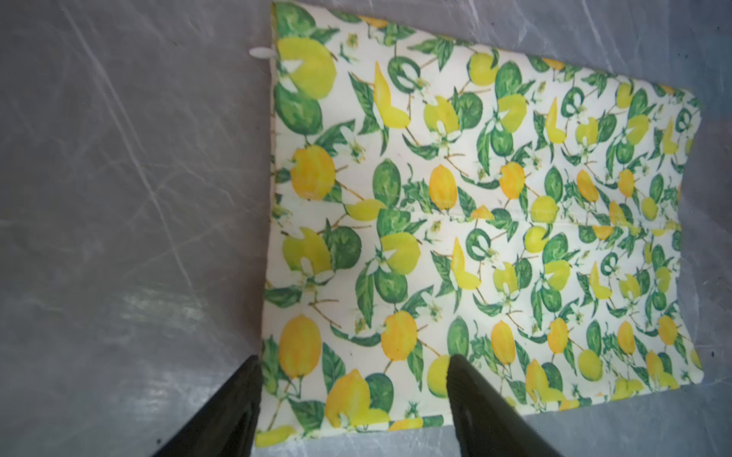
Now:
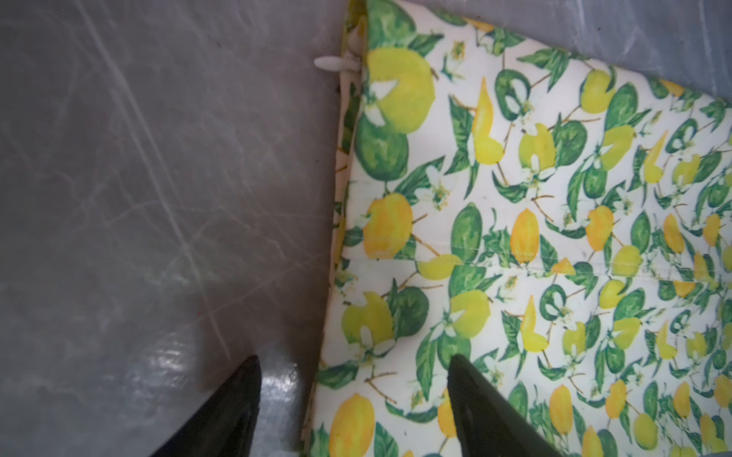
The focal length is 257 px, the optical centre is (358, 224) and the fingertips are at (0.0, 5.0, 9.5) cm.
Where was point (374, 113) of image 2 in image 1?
[288, 82]
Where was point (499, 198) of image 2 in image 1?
[413, 155]
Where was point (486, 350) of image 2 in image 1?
[422, 286]
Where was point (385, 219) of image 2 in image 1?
[309, 165]
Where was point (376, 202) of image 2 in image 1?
[299, 150]
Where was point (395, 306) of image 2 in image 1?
[330, 242]
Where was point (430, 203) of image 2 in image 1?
[349, 157]
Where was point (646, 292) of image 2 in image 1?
[567, 236]
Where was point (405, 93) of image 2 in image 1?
[311, 69]
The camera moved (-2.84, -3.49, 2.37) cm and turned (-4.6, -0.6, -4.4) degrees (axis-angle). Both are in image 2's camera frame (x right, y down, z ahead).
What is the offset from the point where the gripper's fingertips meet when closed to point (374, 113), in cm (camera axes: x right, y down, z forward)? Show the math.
Same point in image 1: (288, 82)
Lens distortion: small
Without the rotation = (288, 82) rotated by (4.6, 0.6, 4.4) degrees = (300, 49)
Disparity in x = 300 − 374 = -74 px
Pixels from centre = 300 − 358 = -58 px
Depth = (focal length × move right − pixels from centre × move ahead) ÷ disparity = (257 × (-2.84) − (-58) × 2.37) ÷ (-74) = (-729.88 − (-137.46)) ÷ (-74) = -592.42 ÷ (-74) = 8.0 cm
Right of the camera ≈ 0.5 cm
Down from the camera ≈ -3.3 cm
From the fingertips = (right, down, depth) − fingertips = (0.5, -3.3, 8.0) − (0.0, 5.0, 9.5) = (0.5, -8.3, -1.5) cm
Between the fingers? no
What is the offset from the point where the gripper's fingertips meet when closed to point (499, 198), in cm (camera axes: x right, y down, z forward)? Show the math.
Same point in image 1: (413, 155)
Lens distortion: small
Without the rotation = (413, 155) rotated by (4.6, 0.6, 4.4) degrees = (423, 137)
Disparity in x = 423 − 499 = -76 px
Pixels from centre = 423 − 358 = 65 px
Depth = (focal length × move right − pixels from centre × move ahead) ÷ disparity = (257 × (-2.84) − 65 × 2.37) ÷ (-76) = (-729.88 − 154.05) ÷ (-76) = -883.93 ÷ (-76) = 11.6 cm
Right of the camera = (x − centre x) × depth ÷ focal length = (499 − 358) × 11.6 ÷ 257 = 6.4 cm
Down from the camera = (y − centre y) × depth ÷ focal length = (198 − 224) × 11.6 ÷ 257 = -1.2 cm
From the fingertips = (right, down, depth) − fingertips = (6.4, -1.2, 11.6) − (0.0, 5.0, 9.5) = (6.4, -6.2, 2.1) cm
Between the fingers? no
